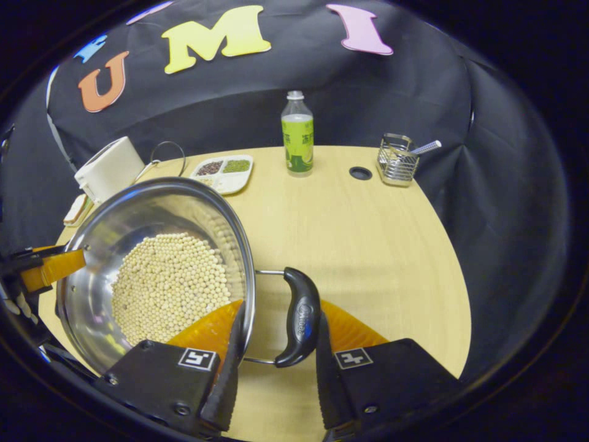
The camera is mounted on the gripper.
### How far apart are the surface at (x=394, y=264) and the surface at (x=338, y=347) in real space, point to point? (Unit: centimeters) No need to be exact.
16 centimetres or so.

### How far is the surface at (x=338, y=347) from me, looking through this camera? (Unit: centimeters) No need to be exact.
It's roughly 8 centimetres from the lens.

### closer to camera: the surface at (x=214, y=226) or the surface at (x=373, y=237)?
Closer: the surface at (x=214, y=226)

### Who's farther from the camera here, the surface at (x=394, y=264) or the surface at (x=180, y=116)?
My answer is the surface at (x=180, y=116).

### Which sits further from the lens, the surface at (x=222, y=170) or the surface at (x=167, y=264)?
The surface at (x=222, y=170), I'd say.

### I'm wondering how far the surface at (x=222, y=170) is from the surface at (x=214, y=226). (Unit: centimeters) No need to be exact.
approx 21 centimetres

